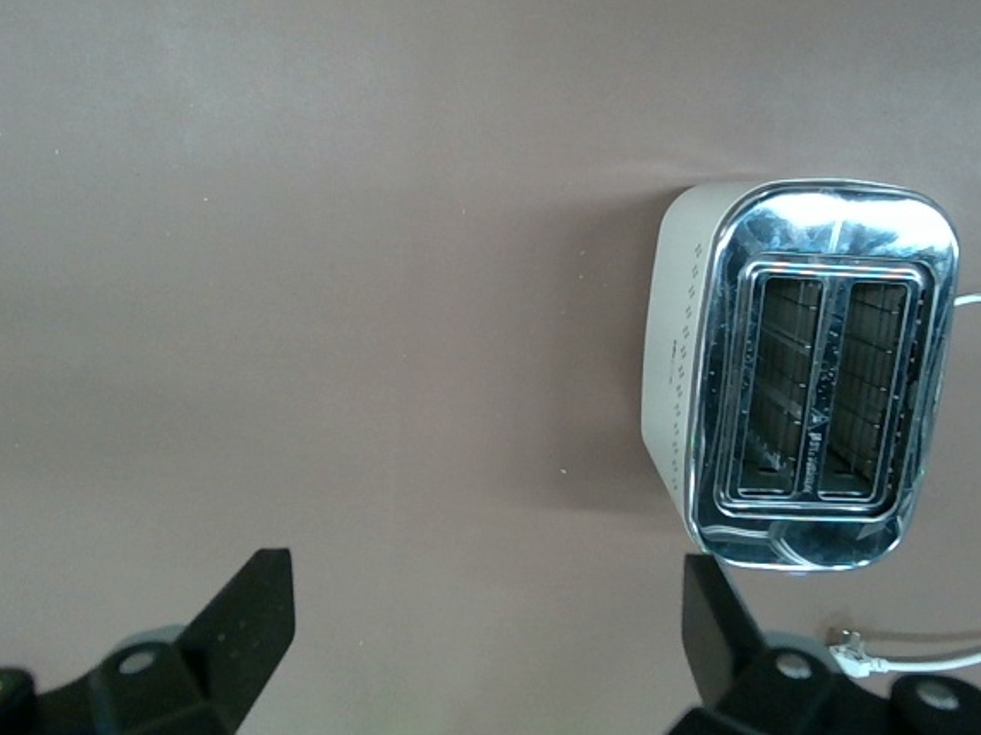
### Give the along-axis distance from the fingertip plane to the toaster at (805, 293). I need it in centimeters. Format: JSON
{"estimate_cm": 25.1}

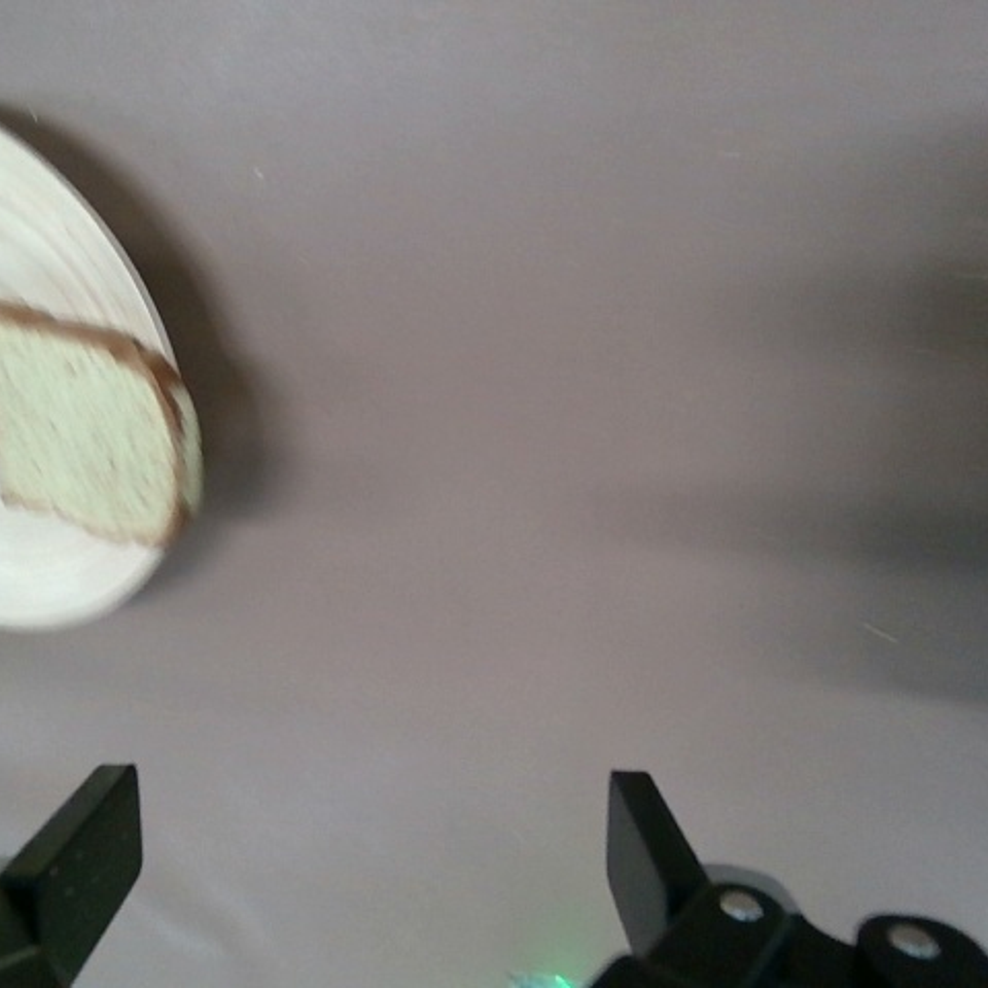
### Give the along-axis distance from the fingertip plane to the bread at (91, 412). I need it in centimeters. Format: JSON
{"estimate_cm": 26.9}

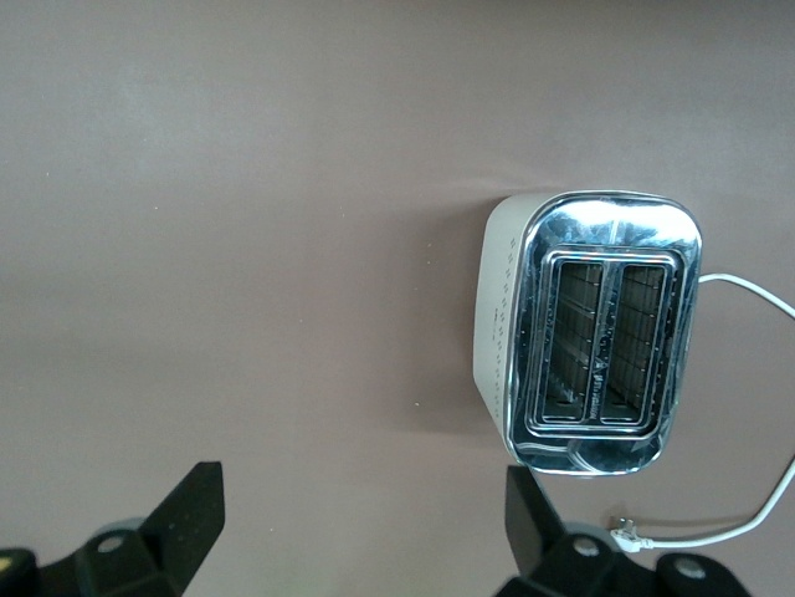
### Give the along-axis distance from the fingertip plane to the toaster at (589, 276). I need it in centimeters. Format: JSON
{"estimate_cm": 25.1}

